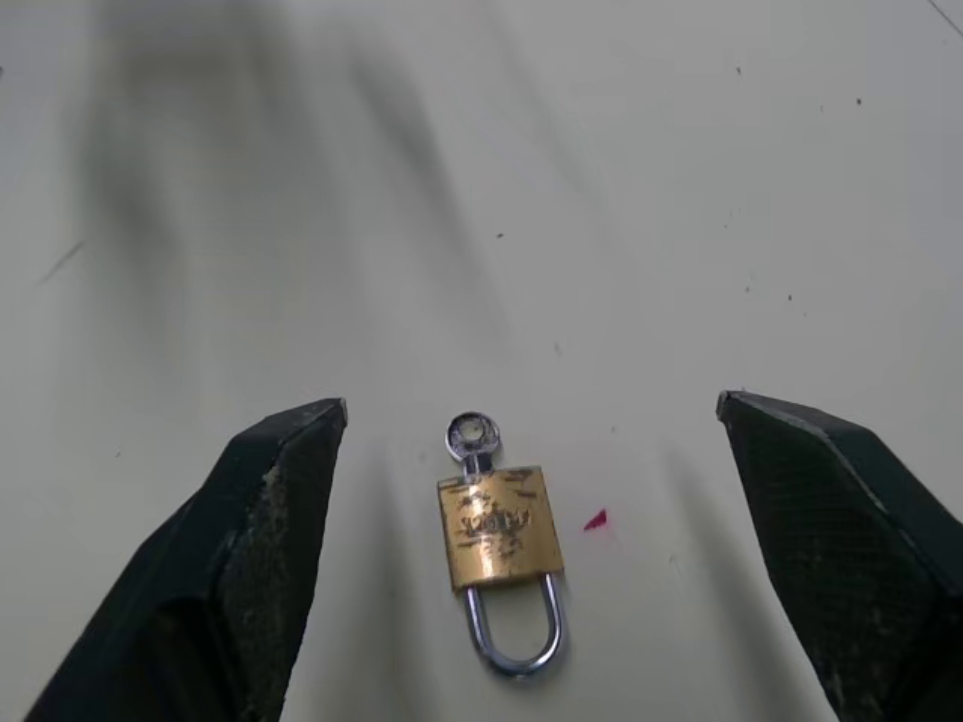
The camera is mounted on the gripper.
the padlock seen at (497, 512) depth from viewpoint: 5.1 in
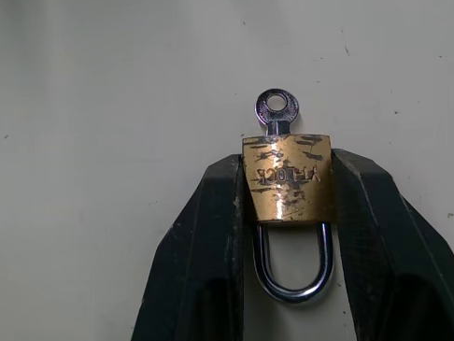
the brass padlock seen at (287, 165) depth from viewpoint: 3.7 in
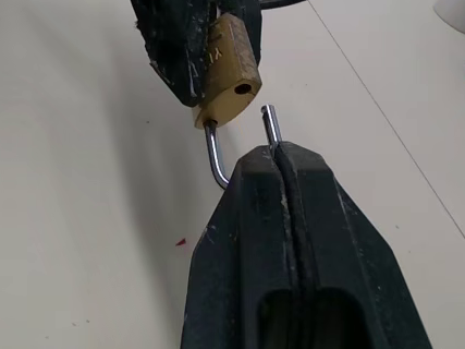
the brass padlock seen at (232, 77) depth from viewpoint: 4.5 in
